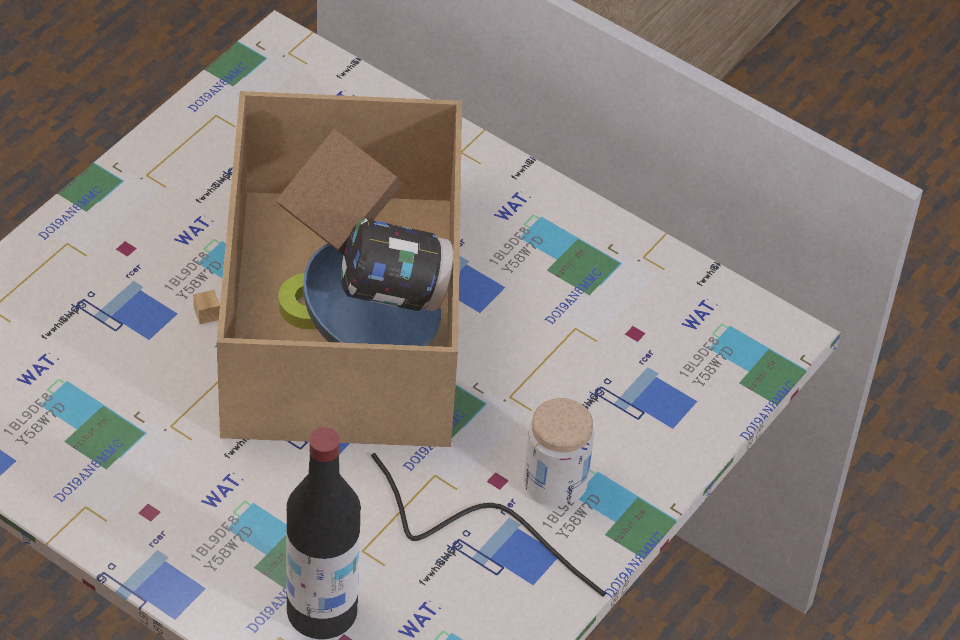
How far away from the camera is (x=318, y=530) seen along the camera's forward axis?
8.784 ft

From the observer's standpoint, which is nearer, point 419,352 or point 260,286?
point 419,352

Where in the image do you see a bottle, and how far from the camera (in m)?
[322,544], 2.690 m

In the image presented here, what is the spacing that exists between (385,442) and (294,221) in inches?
13.79

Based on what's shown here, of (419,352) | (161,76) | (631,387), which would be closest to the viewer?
(419,352)

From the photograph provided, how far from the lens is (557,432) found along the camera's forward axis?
2.875 metres

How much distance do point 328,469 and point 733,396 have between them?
2.043 ft

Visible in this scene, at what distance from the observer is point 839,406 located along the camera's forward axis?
11.142ft

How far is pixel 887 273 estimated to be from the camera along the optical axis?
125.24 inches

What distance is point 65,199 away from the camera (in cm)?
320.6

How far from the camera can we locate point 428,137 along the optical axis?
10.331ft

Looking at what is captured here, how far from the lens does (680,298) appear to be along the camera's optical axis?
3157 mm

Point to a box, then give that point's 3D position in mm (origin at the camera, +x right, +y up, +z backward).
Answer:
(338, 190), at (-160, 147, -3005)

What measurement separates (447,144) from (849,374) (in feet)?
1.983

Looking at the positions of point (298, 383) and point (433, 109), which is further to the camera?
point (433, 109)

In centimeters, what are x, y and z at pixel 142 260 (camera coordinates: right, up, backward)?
(-40.0, 7.1, -315.0)

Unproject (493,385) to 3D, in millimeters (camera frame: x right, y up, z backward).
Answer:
(16, -75, -3057)

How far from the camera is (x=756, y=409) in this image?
3.055 meters

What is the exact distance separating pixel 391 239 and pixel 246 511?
1.114 feet
